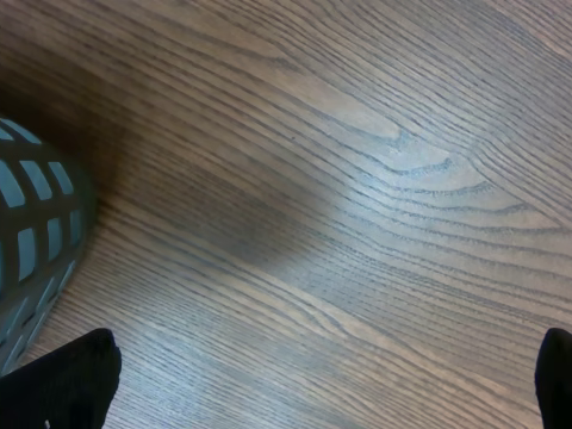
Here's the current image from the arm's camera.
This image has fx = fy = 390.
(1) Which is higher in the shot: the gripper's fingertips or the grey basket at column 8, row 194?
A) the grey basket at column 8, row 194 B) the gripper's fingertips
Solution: A
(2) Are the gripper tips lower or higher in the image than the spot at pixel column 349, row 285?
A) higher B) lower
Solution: B
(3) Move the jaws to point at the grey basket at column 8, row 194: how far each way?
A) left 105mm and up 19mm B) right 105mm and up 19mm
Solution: A
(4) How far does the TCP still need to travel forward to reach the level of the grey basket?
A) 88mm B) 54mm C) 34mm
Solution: B
